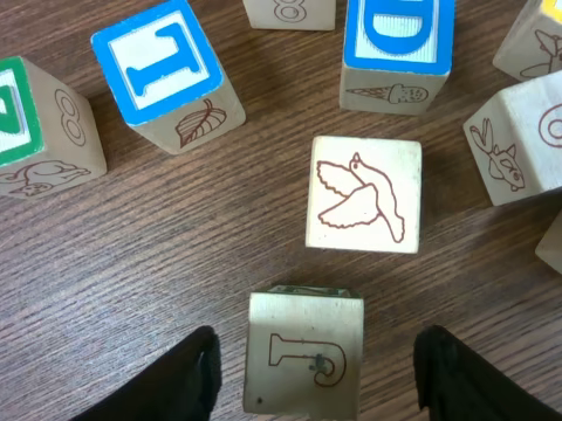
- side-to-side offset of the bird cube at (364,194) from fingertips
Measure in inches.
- 0.5 in right.
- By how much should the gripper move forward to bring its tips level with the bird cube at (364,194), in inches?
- 0.8 in.
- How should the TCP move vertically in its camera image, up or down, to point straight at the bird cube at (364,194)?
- Up.
